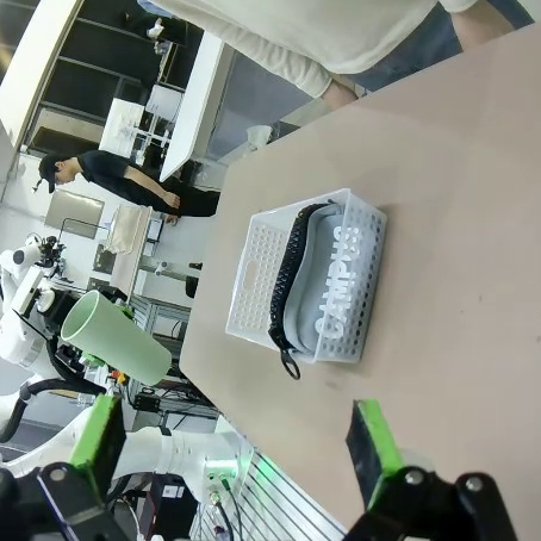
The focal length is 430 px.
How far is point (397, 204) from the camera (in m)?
0.507
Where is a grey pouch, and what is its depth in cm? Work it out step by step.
Pixel: (303, 271)
Endpoints: (284, 368), (318, 204)
Span in the image = sqrt((318 - 284)^2 + (368 - 204)^2) = 167 px
Actual span ≈ 21.1 cm
Distance = focal length * actual span / span in the image = 430 * 21.1 / 167 = 54.3 cm
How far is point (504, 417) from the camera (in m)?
0.295
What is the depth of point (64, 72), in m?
4.807
